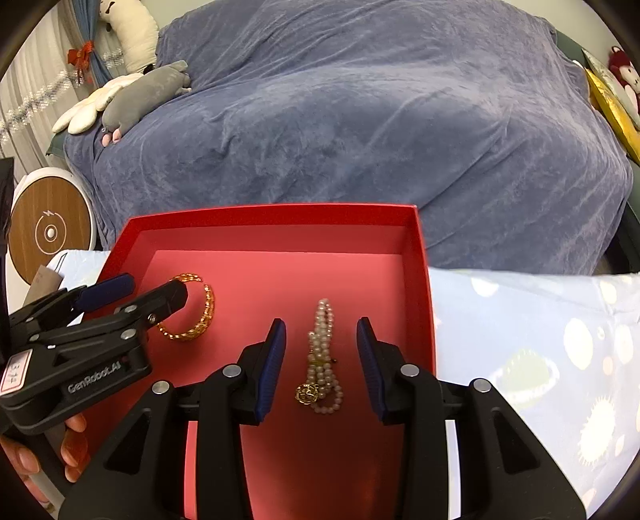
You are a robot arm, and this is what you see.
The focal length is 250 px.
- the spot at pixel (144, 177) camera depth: 24.5 inches
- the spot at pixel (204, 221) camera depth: 7.1 inches
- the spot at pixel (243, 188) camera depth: 24.4 inches
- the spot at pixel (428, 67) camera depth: 21.2 inches
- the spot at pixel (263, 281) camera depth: 7.1 inches
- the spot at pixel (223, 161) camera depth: 22.6 inches
